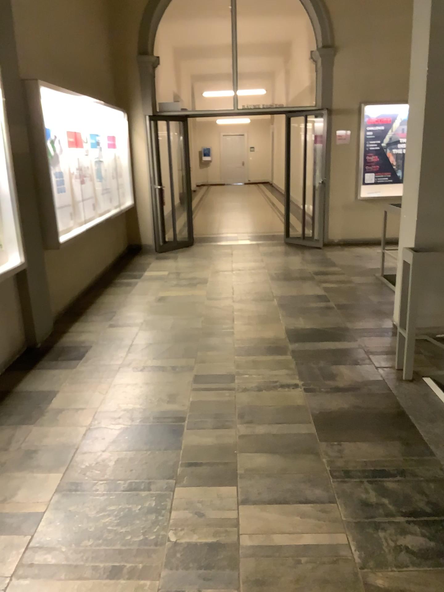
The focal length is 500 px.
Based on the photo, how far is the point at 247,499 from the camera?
7.60ft

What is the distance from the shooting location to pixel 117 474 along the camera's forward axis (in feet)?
8.30

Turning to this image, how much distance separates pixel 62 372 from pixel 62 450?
1.09m

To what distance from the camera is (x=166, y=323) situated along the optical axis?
185 inches

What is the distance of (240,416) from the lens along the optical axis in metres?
3.05

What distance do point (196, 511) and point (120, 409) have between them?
109 cm

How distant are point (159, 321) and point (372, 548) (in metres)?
3.10

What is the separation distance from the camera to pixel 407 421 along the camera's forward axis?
9.61 ft

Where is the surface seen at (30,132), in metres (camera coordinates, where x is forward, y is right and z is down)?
(4.05, -1.56, -1.29)

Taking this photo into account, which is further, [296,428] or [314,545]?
[296,428]

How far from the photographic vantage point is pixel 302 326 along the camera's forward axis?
4547 millimetres

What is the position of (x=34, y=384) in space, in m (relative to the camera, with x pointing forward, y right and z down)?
(3.57, -1.34, 0.68)

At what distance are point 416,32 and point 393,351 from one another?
2388mm

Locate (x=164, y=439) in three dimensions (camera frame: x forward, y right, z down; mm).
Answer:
(2826, -323, 853)

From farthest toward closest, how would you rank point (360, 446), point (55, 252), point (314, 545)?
point (55, 252), point (360, 446), point (314, 545)

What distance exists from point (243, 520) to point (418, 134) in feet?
10.4

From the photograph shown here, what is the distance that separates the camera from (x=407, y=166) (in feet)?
13.5

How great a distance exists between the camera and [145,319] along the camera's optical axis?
15.9 feet

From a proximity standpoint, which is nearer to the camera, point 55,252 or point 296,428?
point 296,428

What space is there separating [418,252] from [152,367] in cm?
215

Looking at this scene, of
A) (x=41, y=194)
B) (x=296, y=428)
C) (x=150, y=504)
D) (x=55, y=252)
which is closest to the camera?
(x=150, y=504)

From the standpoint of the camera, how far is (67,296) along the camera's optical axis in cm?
498

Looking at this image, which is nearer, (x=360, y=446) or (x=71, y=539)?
(x=71, y=539)
